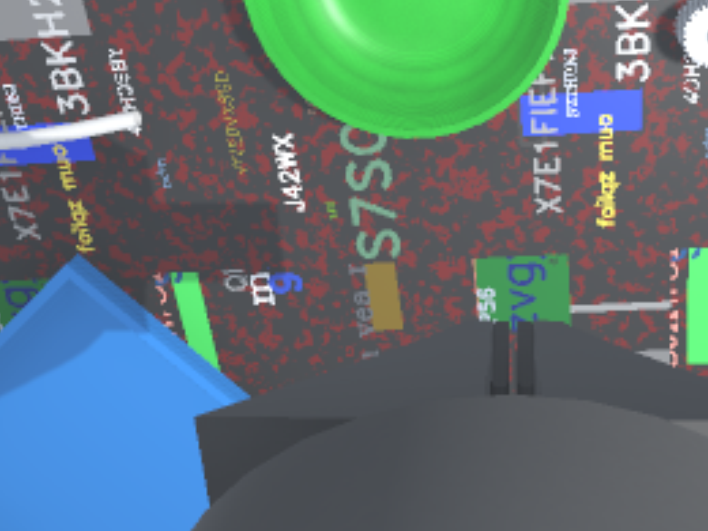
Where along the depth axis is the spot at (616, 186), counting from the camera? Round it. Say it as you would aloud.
Thirty-three centimetres.
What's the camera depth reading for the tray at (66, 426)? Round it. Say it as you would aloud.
Forty-three centimetres.
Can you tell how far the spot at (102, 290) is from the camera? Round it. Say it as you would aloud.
Thirty-nine centimetres.
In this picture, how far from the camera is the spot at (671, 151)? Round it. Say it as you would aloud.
Thirty-two centimetres.
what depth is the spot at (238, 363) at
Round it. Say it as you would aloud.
Forty centimetres.
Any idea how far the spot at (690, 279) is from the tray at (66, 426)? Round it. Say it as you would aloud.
Twenty-nine centimetres.
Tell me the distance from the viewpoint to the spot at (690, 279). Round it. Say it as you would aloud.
Thirty-four centimetres.
